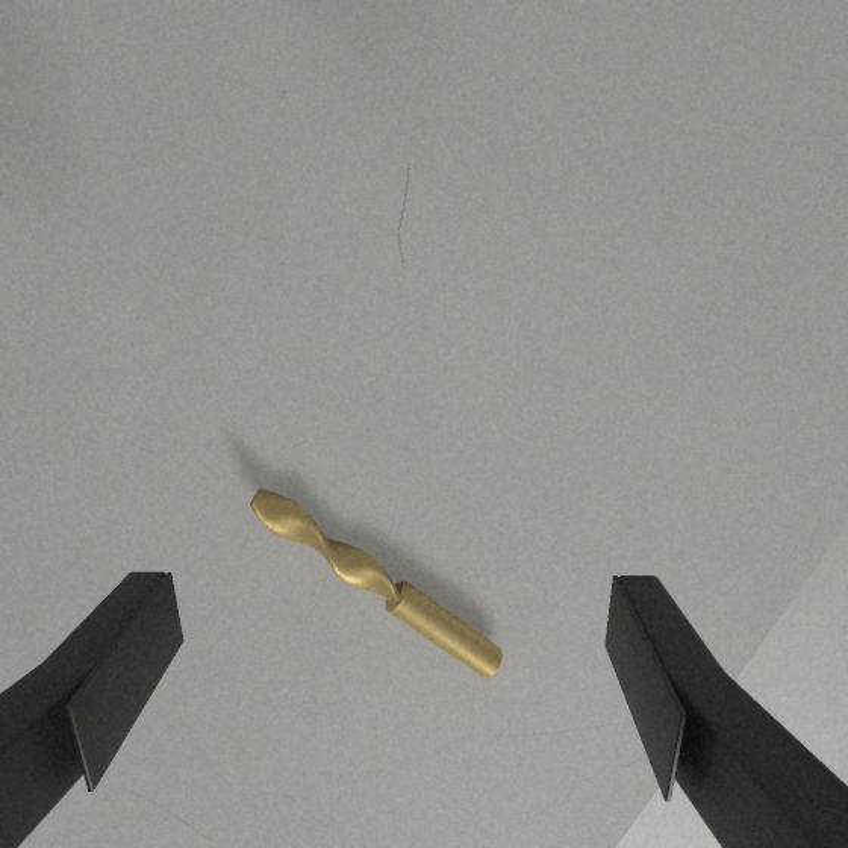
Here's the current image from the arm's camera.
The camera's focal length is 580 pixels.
**Question:** Is the separation between the drill bit and the tool tip below 2 inches?
**Answer:** No

**Question:** Do you need to move left to be aligned with the spot at (485, 296)?
**Answer:** No

**Question:** Give the along-axis distance from the fingertip plane to the spot at (485, 296).
**Answer:** ~3.5 inches

**Question:** Identify whether the spot at (0, 314) is left or right of the gripper in the image.
**Answer:** Left

